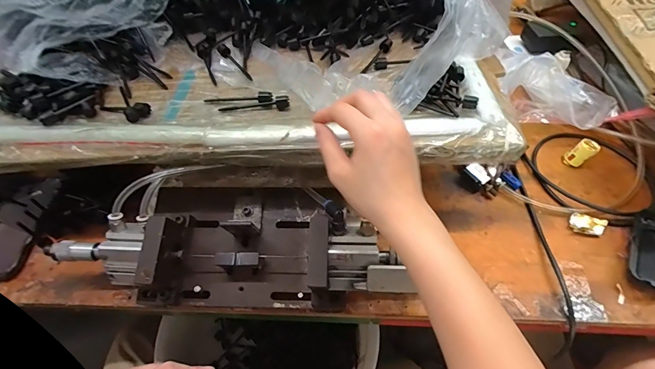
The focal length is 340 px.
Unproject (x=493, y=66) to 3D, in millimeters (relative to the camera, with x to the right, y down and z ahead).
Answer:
(240, -171, 497)

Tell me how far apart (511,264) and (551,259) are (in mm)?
51

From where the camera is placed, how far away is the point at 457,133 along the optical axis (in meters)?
0.372

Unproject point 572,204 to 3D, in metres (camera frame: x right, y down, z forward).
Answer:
(0.342, 0.028, 0.480)

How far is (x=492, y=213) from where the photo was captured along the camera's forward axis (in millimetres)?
480

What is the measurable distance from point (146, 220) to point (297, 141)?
0.615ft

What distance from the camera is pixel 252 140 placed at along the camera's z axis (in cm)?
37.5

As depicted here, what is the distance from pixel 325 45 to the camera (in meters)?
0.482

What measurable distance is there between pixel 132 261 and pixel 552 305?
479mm

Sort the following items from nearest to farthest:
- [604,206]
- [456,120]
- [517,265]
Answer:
[456,120] < [517,265] < [604,206]

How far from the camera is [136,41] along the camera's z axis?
50.6cm

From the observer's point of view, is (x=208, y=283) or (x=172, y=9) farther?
(x=172, y=9)

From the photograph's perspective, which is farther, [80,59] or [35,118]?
[80,59]

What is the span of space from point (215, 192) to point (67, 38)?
0.284 m

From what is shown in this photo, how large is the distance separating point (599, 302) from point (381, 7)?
47.2cm

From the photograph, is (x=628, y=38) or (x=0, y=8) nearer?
(x=0, y=8)

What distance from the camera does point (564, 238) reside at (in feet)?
1.495

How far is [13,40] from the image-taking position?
430 millimetres

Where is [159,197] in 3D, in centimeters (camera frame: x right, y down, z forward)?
(-22.7, 1.7, 46.5)

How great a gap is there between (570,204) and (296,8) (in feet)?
1.569

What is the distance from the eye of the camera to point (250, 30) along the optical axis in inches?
19.98

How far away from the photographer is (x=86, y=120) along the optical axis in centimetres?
41.4

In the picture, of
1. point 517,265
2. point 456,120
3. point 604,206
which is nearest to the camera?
point 456,120
